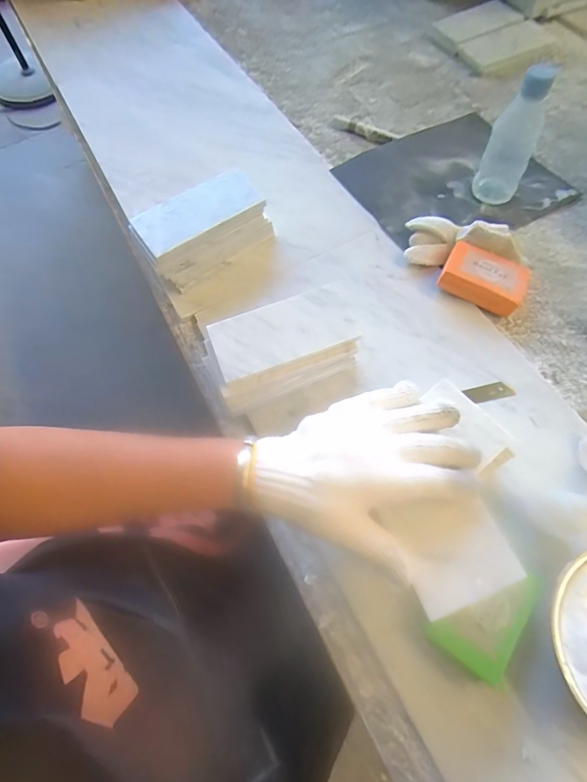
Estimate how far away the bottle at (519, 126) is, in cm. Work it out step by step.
Endpoints: (542, 63), (488, 204)
True size ≈ 19.3 cm
Size in pixels = √((542 - 488)² + (204 - 63)²) = 151 px
Focal length ≈ 420 px
Depth = focal length × true size / size in pixels = 420 × 19.3 / 151 = 53.7 cm
